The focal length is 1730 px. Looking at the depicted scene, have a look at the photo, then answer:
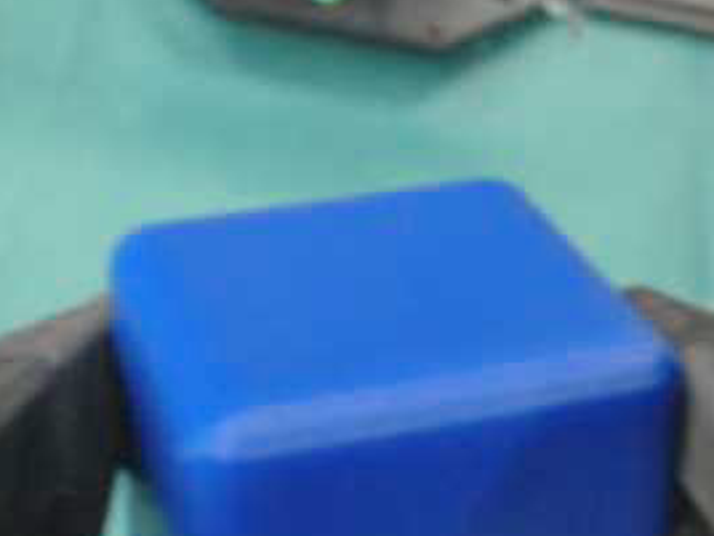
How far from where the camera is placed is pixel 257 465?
121 mm

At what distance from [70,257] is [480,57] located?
176 mm

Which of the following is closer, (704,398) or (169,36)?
(704,398)

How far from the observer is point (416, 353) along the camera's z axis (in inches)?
5.02

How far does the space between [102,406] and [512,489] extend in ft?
0.11

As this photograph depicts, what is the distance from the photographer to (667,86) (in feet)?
2.09

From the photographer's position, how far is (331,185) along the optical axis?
582mm

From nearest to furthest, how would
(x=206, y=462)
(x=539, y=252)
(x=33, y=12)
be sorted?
(x=206, y=462) < (x=539, y=252) < (x=33, y=12)

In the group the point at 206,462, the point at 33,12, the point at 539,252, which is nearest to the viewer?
the point at 206,462

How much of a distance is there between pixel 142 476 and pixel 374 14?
19.10 inches

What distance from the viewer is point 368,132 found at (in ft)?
1.97

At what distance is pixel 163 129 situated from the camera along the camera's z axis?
1.912 feet

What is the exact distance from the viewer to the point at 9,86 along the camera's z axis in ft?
1.90

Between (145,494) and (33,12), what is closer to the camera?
(145,494)

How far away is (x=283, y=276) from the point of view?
0.14 meters

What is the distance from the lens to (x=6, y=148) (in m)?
0.56

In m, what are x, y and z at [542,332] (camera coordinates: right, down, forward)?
(0.014, 0.005, 0.131)

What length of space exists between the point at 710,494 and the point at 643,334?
1.3cm

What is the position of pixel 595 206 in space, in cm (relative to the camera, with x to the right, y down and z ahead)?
(8.2, -2.1, 59.8)

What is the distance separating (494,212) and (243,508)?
0.134 feet

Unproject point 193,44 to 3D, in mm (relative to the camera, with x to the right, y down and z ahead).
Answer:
(-57, -78, 608)
